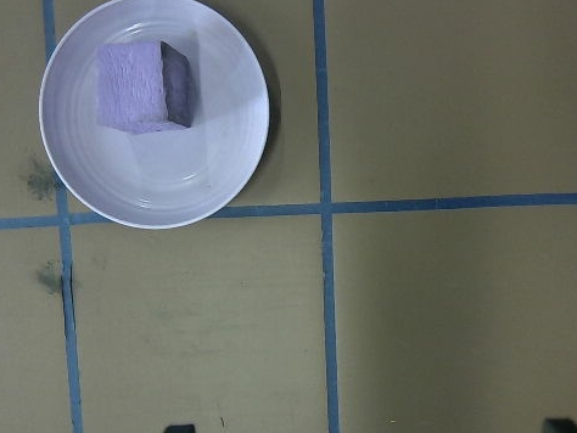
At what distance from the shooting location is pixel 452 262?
1.626 ft

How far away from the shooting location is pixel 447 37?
48.5cm

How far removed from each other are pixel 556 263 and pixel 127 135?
1.314 feet

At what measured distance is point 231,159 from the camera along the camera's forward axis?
19.93 inches

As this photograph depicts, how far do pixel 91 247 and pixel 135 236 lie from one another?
0.043m

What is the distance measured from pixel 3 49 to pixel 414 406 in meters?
0.496

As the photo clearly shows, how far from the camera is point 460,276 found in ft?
1.625

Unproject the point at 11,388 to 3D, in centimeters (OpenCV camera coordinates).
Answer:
(-26.2, 16.4, 54.7)

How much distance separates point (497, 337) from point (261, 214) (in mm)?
240

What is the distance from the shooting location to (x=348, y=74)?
49.6 cm

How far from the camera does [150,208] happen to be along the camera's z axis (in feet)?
1.680

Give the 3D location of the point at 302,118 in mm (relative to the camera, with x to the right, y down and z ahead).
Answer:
(13, -87, 503)

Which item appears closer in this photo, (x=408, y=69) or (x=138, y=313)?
(x=408, y=69)

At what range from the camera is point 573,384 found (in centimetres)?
49.0

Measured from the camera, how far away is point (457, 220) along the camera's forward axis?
493 mm

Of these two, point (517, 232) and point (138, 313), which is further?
point (138, 313)

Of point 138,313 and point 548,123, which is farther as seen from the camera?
point 138,313

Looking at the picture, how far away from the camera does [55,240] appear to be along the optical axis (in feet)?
1.752

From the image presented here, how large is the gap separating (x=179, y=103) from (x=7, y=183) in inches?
7.29

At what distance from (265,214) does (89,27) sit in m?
0.220

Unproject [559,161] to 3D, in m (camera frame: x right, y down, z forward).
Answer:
(0.237, -0.049, 0.481)
